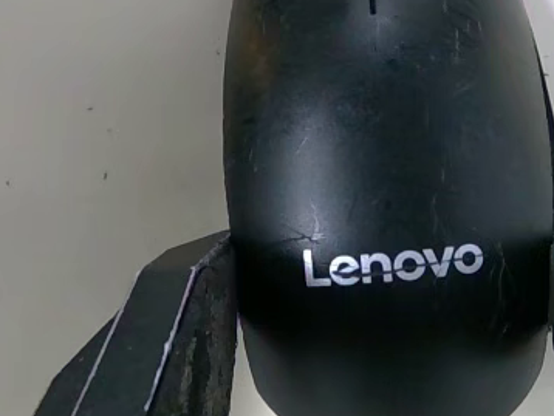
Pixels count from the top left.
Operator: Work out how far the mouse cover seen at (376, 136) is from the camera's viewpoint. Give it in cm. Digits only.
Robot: 8.9
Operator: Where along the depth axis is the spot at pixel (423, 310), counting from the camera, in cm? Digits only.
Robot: 8.4
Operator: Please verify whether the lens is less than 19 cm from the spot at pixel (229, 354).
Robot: yep
